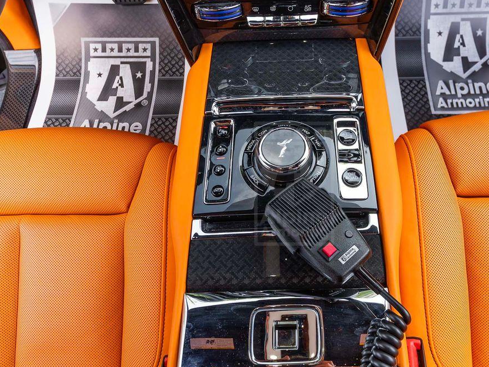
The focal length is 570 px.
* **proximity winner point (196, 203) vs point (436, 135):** point (196, 203)
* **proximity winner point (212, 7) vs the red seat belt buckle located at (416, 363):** red seat belt buckle located at (416, 363)
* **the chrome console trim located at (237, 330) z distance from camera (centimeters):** 61.2
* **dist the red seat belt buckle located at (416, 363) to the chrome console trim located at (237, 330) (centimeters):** 21.4
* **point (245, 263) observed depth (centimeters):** 65.1
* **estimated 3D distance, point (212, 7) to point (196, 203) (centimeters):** 28.5
